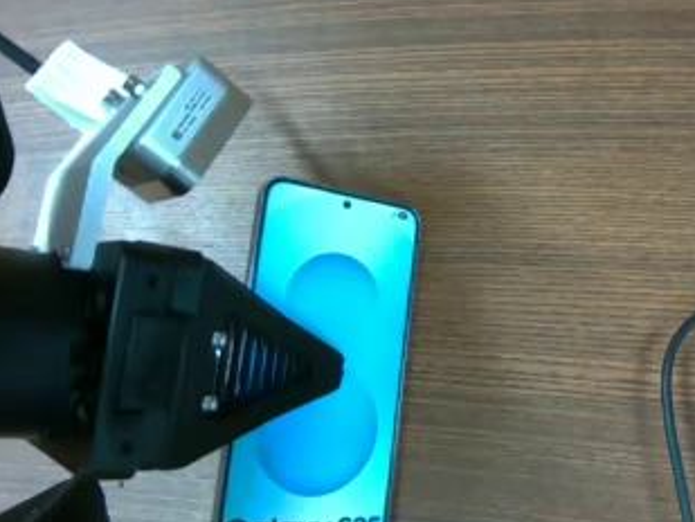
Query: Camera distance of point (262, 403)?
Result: around 255 mm
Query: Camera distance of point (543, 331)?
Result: around 294 mm
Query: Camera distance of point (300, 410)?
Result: around 288 mm
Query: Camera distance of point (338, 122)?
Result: around 342 mm
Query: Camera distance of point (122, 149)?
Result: around 233 mm
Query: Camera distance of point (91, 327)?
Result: around 222 mm
